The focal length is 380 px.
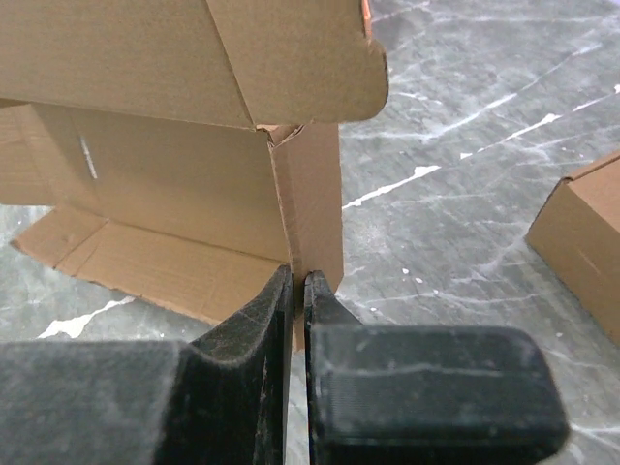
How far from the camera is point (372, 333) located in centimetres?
3.4

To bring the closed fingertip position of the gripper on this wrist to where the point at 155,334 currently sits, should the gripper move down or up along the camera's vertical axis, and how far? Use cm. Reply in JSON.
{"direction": "down", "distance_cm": 5.6}

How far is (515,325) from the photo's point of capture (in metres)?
0.231

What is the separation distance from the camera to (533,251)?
0.840ft

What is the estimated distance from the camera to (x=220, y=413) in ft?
0.141

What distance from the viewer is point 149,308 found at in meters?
0.273

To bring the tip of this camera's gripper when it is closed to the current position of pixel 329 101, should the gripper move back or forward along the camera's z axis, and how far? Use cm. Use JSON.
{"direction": "back", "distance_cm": 6.4}

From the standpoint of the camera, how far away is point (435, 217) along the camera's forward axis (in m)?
0.281

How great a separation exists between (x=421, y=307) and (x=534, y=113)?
20.6cm

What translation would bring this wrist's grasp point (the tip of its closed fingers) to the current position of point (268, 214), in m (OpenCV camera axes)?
(-0.019, -0.024, 0.025)

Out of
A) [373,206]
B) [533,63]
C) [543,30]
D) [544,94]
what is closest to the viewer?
[373,206]

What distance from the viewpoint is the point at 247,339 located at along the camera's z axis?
0.080 m

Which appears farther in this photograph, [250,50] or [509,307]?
[509,307]

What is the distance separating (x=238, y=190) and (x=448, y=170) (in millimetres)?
195

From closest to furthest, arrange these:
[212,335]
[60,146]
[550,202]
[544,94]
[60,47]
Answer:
[212,335] → [60,47] → [60,146] → [550,202] → [544,94]

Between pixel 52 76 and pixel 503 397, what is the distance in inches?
5.57

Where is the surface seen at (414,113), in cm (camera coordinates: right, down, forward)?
(8.8, -10.5, 34.4)

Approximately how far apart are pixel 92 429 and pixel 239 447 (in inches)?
1.14

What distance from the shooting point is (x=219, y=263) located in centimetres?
19.7

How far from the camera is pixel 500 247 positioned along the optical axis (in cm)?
26.1

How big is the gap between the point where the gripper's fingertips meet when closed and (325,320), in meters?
0.059

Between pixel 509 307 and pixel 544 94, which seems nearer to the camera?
pixel 509 307

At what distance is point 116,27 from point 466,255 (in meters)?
0.236

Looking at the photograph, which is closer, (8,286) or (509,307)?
(509,307)

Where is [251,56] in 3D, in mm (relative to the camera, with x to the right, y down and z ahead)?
(-15, -39, 86)

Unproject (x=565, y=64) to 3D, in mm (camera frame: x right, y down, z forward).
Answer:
(232, -155, 352)
